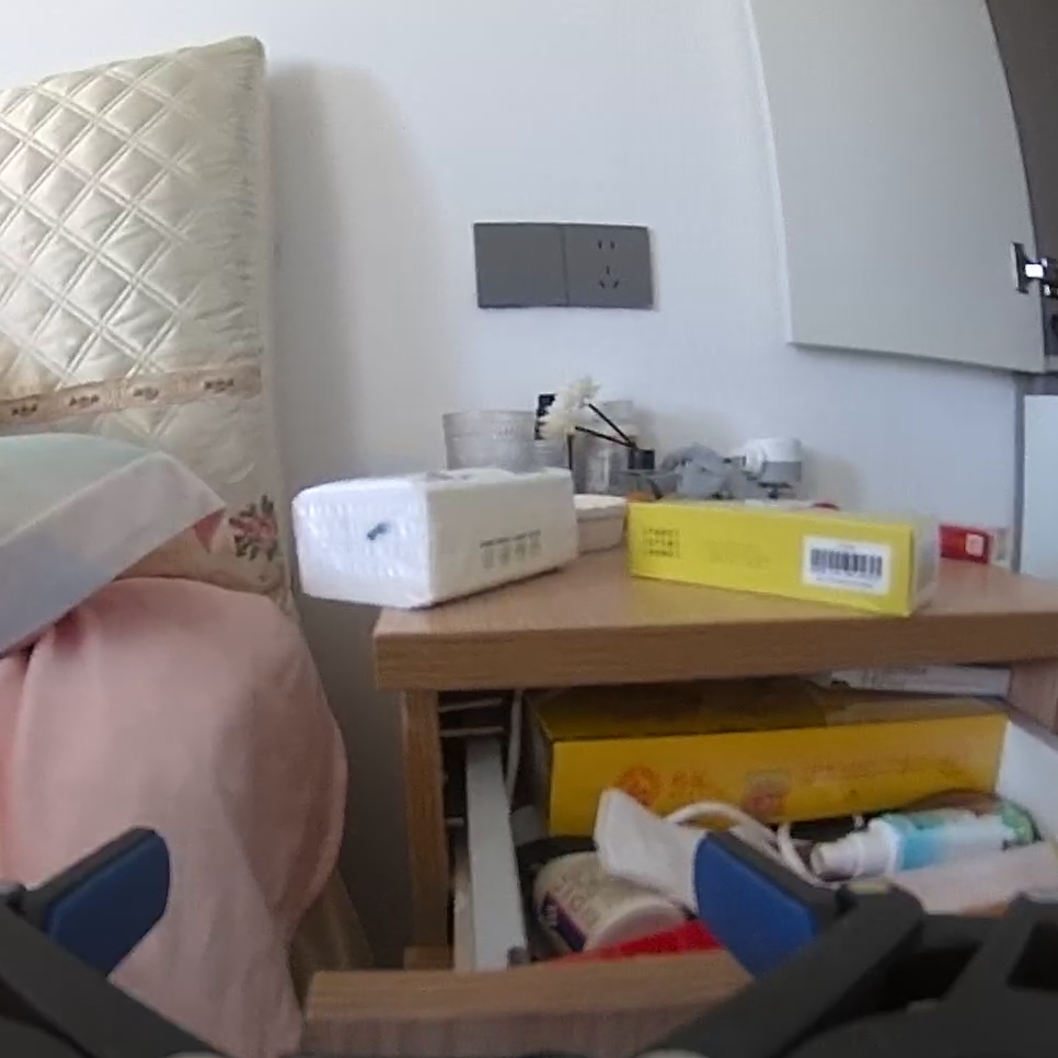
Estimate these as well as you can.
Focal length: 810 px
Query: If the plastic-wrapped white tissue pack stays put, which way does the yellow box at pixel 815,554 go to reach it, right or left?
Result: Left.
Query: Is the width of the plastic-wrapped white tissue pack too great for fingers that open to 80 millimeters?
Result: No.
